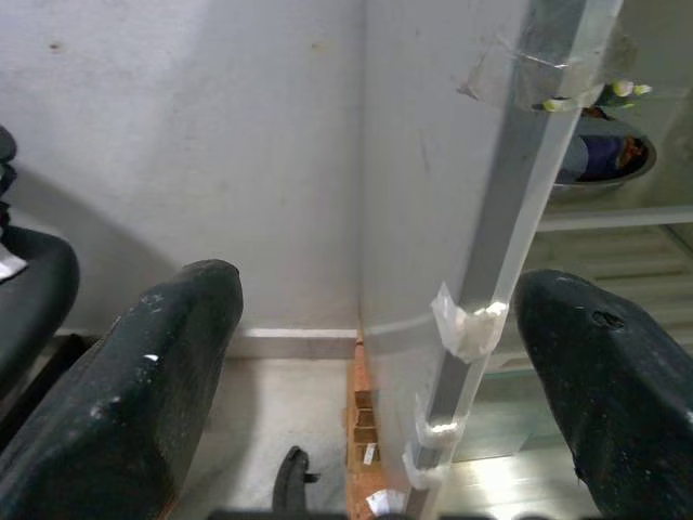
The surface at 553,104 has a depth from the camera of 16.1 centimetres.
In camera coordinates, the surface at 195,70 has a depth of 57.8 centimetres.
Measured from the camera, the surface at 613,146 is 34.9 centimetres away.
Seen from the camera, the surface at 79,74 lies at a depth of 57.9 centimetres.
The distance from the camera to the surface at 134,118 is 62.1 centimetres.
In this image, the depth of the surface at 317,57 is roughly 56.5 centimetres.
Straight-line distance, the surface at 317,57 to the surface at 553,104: 46.6 centimetres.
